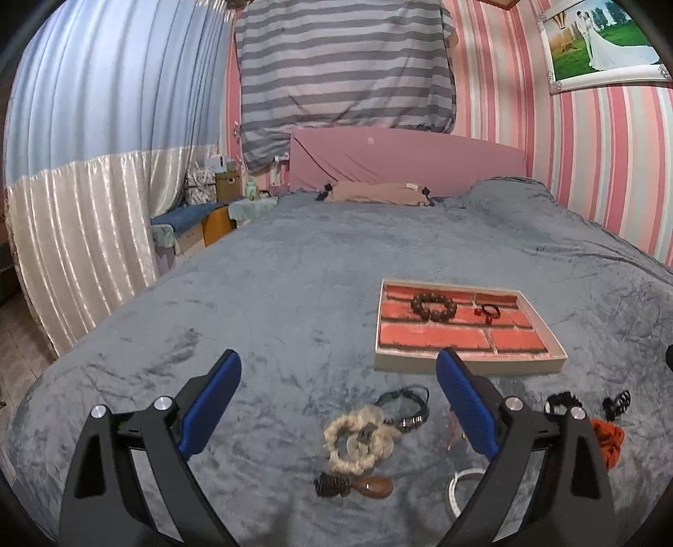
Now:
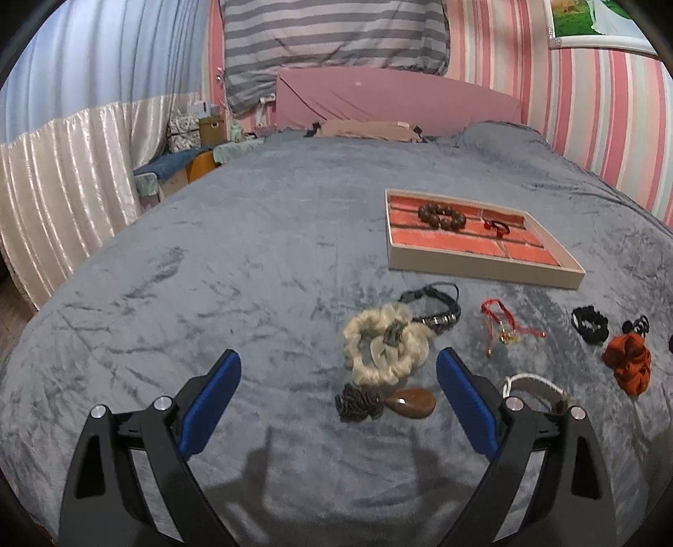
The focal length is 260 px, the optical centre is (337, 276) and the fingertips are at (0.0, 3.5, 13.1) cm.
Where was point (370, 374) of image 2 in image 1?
[342, 465]
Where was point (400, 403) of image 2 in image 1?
[364, 487]
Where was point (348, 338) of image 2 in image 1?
[327, 438]
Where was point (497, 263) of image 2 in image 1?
[475, 362]
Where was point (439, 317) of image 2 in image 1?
[408, 419]
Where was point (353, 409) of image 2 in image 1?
[326, 490]
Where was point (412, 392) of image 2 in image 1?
[375, 479]
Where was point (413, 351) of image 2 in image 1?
[376, 452]
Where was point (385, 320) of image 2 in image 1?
[360, 423]
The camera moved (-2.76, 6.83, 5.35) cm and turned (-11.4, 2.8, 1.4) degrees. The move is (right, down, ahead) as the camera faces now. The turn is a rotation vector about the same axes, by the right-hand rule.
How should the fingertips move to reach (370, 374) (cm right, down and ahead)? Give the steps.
In image 1: (342, 465)
Lens distortion: large, but it mostly cancels out here
With the camera's turn undone = (342, 465) rotated by (11.4, -2.8, -1.4) degrees = (333, 395)
Shift in x = 333 - 370 = -37 px
Pixels from centre = 333 - 337 = -4 px
Depth = (focal length · move right - pixels from centre · move ahead) / shift = (260 · (-2.76) - (-4) · 5.35) / (-37) = (-717.6 - (-21.4)) / (-37) = -696.2 / (-37) = 18.8 cm
Right of the camera ≈ 2.5 cm
Down from the camera ≈ 7.5 cm
Offset = (right, down, depth) - fingertips = (2.5, 7.5, 18.8) - (0.0, 3.5, 13.1) = (2.5, 4.0, 5.7) cm
If I closed now, would that point be between the fingertips? no
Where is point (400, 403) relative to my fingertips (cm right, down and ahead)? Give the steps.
In image 1: (364, 487)
Lens distortion: large, but it mostly cancels out here
With the camera's turn undone = (364, 487) rotated by (11.4, -2.8, -1.4) degrees = (353, 411)
Shift in x = 353 - 400 = -47 px
Pixels from centre = 353 - 337 = 16 px
Depth = (focal length · move right - pixels from centre · move ahead) / shift = (260 · (-2.76) - 16 · 5.35) / (-47) = (-717.6 - 85.6) / (-47) = -803.2 / (-47) = 17.1 cm
Right of the camera ≈ 4.6 cm
Down from the camera ≈ 9.4 cm
Offset = (right, down, depth) - fingertips = (4.6, 9.4, 17.1) - (0.0, 3.5, 13.1) = (4.6, 5.9, 4.0) cm
If I closed now, would that point be between the fingertips? no
